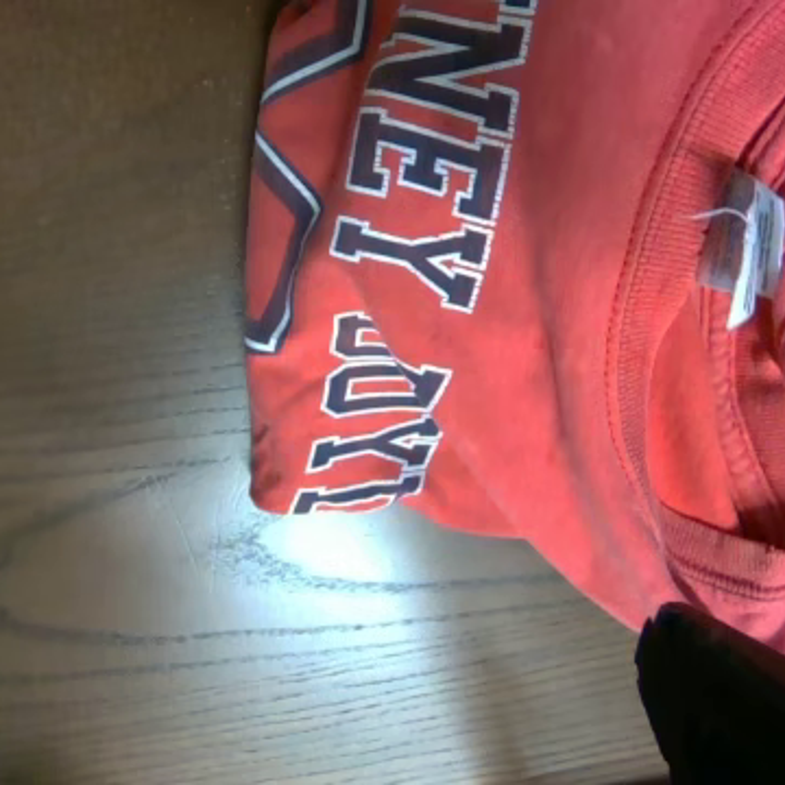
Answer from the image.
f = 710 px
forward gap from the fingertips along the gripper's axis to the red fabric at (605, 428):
0.09 m.
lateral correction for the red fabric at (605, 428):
Right.
